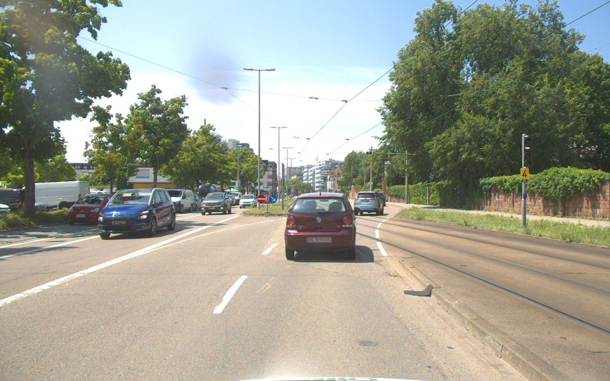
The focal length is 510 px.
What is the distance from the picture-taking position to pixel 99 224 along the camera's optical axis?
85.3 ft

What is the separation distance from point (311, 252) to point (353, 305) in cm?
399

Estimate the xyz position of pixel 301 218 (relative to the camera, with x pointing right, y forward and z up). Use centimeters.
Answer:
(-19, 1092, -64)

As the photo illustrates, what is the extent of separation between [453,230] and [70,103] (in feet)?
61.4

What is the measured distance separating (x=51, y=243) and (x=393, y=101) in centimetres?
3567

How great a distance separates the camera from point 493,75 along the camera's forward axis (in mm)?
48458

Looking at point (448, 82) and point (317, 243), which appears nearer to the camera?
point (317, 243)

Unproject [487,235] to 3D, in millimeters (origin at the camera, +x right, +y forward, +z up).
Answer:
(6113, 17688, -1592)

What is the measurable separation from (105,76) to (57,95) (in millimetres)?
3477

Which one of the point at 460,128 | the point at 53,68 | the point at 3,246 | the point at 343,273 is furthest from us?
the point at 460,128

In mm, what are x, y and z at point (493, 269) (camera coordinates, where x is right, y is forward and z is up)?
(3520, 9842, -1500)

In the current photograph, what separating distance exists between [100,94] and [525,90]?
32.6 m

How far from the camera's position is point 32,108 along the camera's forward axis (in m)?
23.6

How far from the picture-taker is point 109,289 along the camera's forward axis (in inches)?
320

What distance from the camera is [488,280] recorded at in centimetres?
855

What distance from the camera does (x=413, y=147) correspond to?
48.4 m

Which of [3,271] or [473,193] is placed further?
[473,193]

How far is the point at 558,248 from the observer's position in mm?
13494

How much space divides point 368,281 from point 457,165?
117 ft

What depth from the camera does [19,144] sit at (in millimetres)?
24598

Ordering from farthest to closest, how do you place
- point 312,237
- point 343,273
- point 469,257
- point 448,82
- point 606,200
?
point 448,82 > point 606,200 > point 469,257 > point 312,237 > point 343,273

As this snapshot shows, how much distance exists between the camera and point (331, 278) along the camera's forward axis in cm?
900

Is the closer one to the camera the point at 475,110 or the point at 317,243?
the point at 317,243
